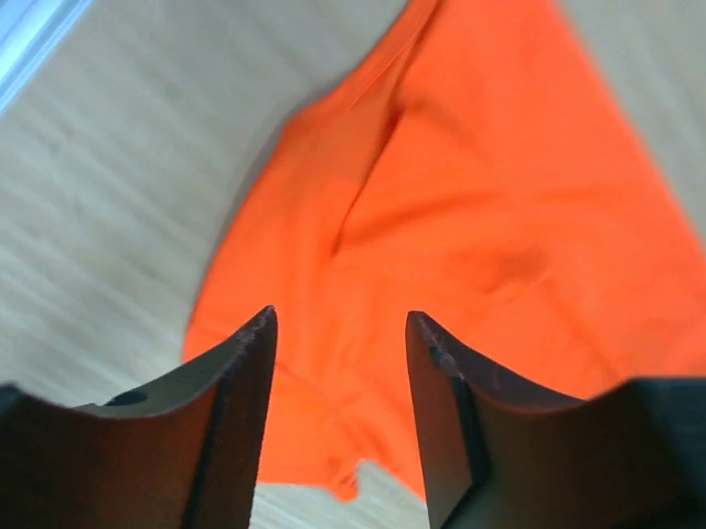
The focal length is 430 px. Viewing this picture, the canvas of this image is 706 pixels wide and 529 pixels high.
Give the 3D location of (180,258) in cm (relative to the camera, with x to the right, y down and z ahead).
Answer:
(-11.5, -0.6, 28.6)

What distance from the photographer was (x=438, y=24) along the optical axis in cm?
26.9

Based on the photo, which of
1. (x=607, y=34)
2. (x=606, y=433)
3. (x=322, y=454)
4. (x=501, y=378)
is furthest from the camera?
(x=322, y=454)

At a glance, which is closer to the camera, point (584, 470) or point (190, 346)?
point (584, 470)

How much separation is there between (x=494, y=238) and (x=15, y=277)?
322mm

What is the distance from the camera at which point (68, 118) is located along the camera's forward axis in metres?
0.250

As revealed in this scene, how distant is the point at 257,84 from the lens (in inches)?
10.37

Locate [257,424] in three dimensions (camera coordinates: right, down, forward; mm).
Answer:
(-26, 42, 115)

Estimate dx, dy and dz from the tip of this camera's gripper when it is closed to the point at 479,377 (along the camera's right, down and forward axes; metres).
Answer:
(0.029, 0.004, -0.061)

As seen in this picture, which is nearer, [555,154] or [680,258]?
[555,154]

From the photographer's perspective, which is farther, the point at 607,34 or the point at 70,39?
the point at 607,34

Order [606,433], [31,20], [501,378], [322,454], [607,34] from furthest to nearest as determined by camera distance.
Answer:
[322,454] > [607,34] > [31,20] > [501,378] > [606,433]

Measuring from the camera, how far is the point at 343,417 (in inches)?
13.69

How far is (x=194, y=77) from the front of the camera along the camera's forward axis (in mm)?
256

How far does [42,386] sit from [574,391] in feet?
1.366

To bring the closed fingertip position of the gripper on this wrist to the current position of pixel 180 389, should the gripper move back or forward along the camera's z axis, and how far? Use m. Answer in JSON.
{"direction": "back", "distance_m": 0.068}

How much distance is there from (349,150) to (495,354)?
19.9 centimetres

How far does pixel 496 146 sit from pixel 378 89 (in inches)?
3.61

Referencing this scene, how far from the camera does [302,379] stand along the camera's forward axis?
1.083 feet

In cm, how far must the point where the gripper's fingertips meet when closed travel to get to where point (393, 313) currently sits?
16.8

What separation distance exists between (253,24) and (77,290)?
0.201 meters

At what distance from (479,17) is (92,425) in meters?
0.306

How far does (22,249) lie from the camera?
266mm

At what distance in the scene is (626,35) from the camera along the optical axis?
0.981 ft

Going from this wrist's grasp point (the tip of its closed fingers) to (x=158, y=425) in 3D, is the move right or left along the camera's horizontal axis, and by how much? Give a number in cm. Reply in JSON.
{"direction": "left", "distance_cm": 2.1}

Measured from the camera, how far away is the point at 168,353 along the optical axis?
30.4 centimetres

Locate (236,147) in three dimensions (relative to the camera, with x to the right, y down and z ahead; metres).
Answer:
(-0.074, -0.075, 0.272)
